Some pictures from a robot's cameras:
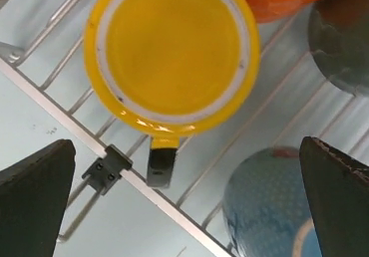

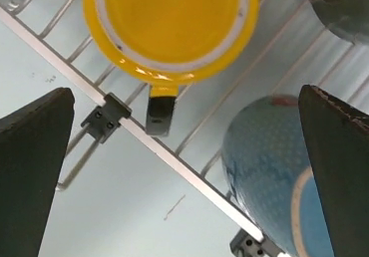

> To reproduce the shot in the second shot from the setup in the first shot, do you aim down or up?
down
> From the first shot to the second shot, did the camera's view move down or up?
down
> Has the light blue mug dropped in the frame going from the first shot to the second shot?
no
